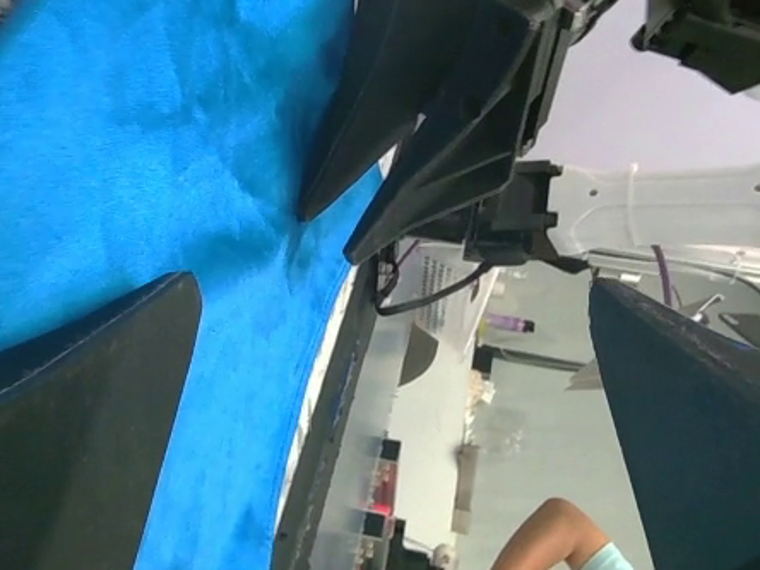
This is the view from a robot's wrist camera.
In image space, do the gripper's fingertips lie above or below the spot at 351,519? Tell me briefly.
In the picture, the gripper's fingertips are above the spot at 351,519.
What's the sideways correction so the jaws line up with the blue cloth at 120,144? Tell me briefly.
Looks like 5.5 cm left.
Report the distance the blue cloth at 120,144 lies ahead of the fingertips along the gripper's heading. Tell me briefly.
1.4 cm forward.
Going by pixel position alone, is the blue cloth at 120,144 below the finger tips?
No.
